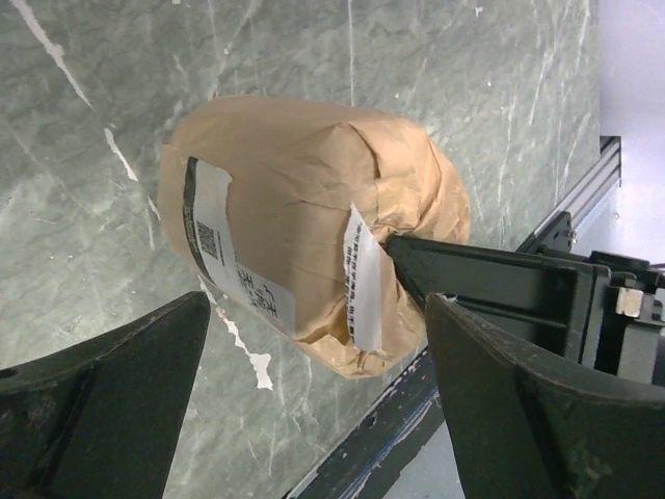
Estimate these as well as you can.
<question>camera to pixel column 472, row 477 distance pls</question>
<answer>4.3 inches</answer>
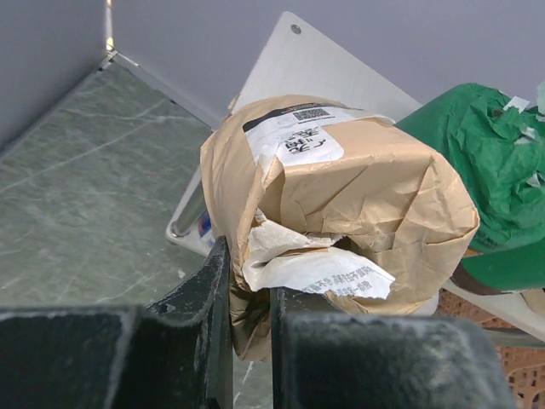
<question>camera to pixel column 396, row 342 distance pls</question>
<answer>1.6 inches</answer>
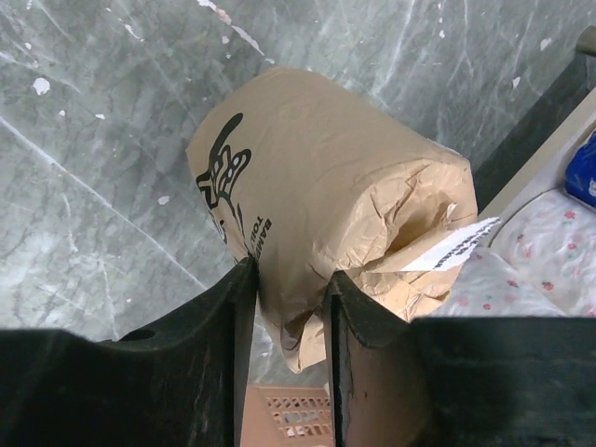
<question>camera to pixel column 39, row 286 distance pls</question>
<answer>9.7 inches</answer>
